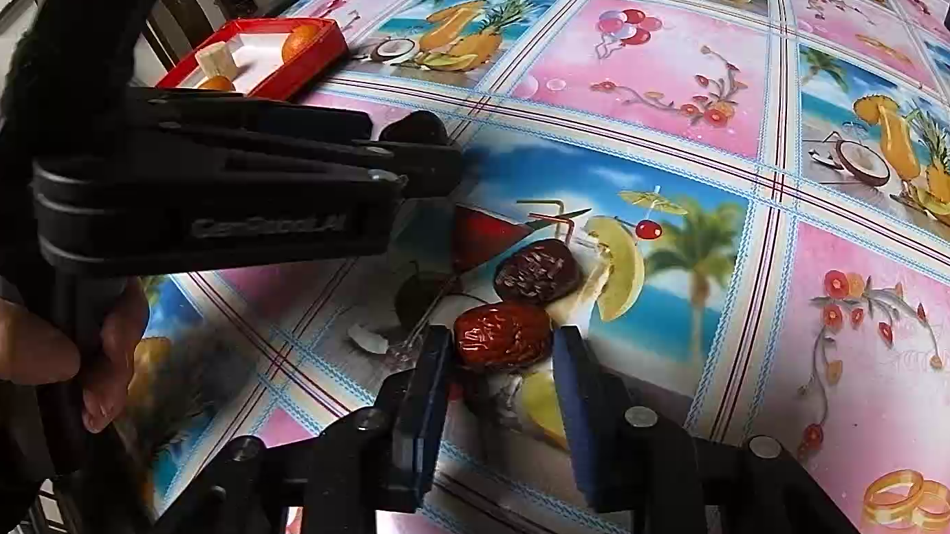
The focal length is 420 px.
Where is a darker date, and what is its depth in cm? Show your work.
Location: (535, 271)
Edge pixels: (497, 293), (575, 258)
Apparent span = √((575 − 497)² + (293 − 258)²) = 85 px
Physical span ≈ 2.8 cm
Distance = focal length × physical span / apparent span = 420 × 2.8 / 85 = 13.8 cm
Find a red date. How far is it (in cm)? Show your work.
Location: (503, 344)
Edge pixels: (502, 302), (502, 370)
Apparent span = 370 − 302 = 68 px
Physical span ≈ 2.1 cm
Distance = focal length × physical span / apparent span = 420 × 2.1 / 68 = 13.0 cm
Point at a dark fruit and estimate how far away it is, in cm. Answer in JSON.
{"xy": [414, 126], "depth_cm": 17.4}
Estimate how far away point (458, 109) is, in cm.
21.1
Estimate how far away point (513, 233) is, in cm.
16.0
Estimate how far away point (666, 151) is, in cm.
17.1
